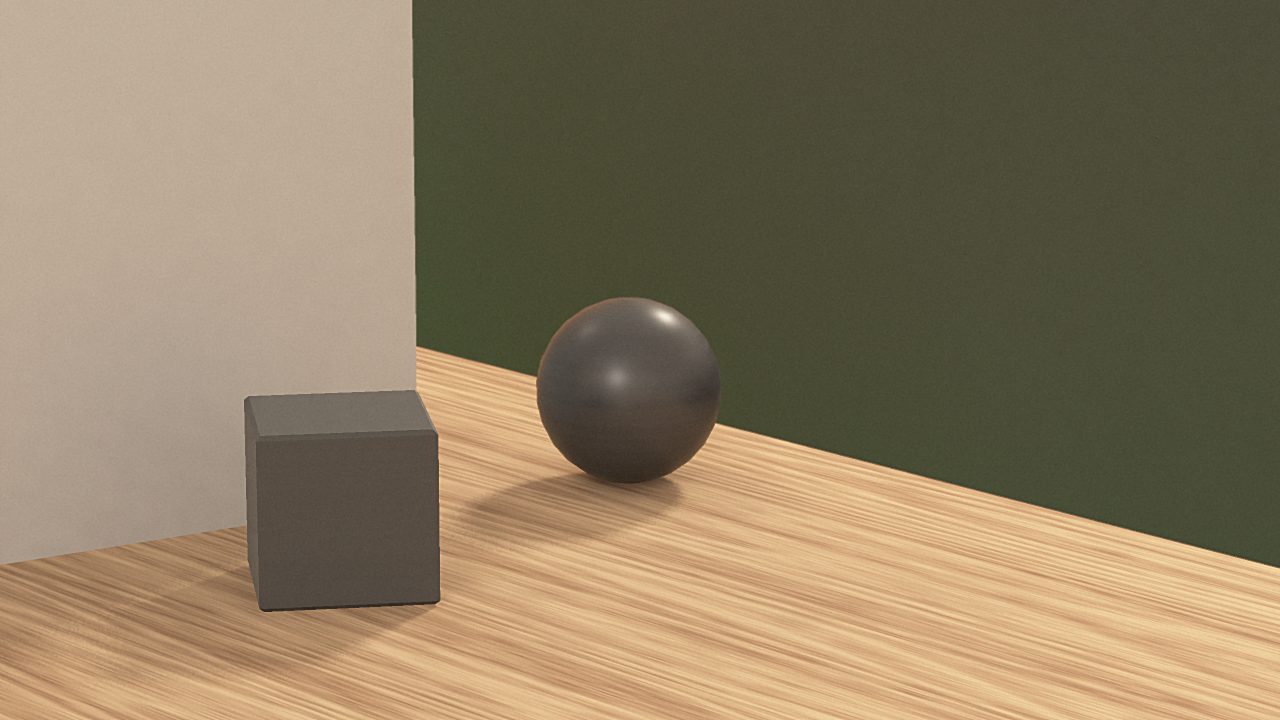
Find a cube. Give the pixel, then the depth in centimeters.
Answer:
(342, 500), 91.0 centimeters

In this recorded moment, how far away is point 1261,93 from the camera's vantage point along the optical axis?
4.547 ft

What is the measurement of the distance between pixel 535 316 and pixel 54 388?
761mm

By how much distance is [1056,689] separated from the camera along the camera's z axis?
856 millimetres

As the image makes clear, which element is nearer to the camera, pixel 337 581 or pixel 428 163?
pixel 337 581

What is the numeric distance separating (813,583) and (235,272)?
167mm

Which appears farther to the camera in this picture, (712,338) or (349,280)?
(712,338)

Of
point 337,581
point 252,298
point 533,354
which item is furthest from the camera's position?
point 533,354

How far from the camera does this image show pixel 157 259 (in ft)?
3.153

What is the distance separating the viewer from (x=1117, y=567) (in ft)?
3.122

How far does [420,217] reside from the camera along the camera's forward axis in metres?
1.757

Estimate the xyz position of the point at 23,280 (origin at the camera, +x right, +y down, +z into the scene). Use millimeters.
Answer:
(-151, -19, 942)

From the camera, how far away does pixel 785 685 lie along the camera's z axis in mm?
858

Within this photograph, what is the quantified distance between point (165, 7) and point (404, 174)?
3.24 inches

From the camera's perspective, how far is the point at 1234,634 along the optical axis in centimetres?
89.7

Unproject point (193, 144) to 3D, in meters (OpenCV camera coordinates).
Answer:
(-0.111, -0.054, 0.961)

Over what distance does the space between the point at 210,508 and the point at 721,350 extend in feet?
2.147

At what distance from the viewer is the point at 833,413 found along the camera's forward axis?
1575mm
